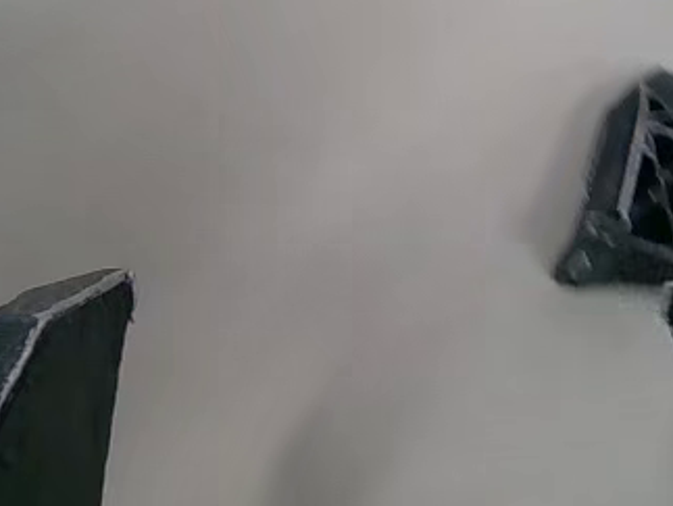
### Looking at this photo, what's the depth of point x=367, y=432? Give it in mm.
It's about 149 mm away.

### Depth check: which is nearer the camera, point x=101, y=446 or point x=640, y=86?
I'd say point x=101, y=446.

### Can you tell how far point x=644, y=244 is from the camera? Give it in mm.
About 163 mm from the camera.

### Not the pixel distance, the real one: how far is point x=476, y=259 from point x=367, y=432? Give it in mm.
~46 mm

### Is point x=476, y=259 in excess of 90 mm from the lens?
Yes

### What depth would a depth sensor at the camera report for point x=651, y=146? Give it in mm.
Around 174 mm.

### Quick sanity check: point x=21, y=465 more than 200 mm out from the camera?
No

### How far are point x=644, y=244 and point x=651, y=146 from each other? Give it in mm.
roughly 25 mm

